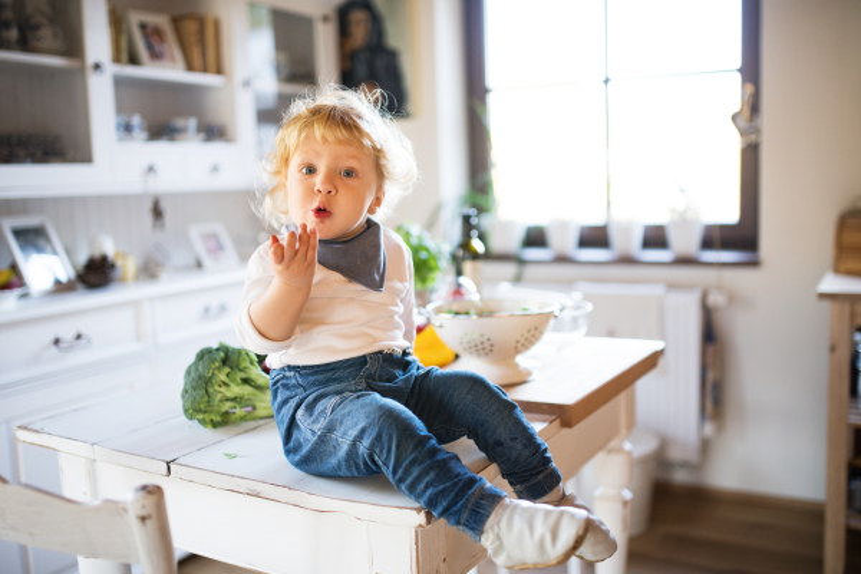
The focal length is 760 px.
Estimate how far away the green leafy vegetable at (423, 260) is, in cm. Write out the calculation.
Endpoints: (409, 223), (431, 289)
Actual size ~ 16.7 cm
Size in pixels = sqrt((431 - 409)**2 + (289 - 223)**2) = 70 px
Depth = focal length * actual size / size in pixels = 760 * 16.7 / 70 = 181.3 cm
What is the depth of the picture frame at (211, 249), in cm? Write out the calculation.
Endpoints: (203, 222), (225, 270)
Actual size ~ 20.1 cm
Size in pixels = sqrt((225 - 203)**2 + (270 - 222)**2) = 53 px
Depth = focal length * actual size / size in pixels = 760 * 20.1 / 53 = 288.2 cm
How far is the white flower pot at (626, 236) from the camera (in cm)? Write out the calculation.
Endpoints: (608, 233), (643, 233)
Actual size ~ 13.2 cm
Size in pixels = 643 - 608 = 35 px
Depth = focal length * actual size / size in pixels = 760 * 13.2 / 35 = 286.6 cm
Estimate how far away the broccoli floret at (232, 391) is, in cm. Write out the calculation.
Endpoints: (181, 391), (270, 391)
Actual size ~ 13.0 cm
Size in pixels = 270 - 181 = 89 px
Depth = focal length * actual size / size in pixels = 760 * 13.0 / 89 = 111.0 cm
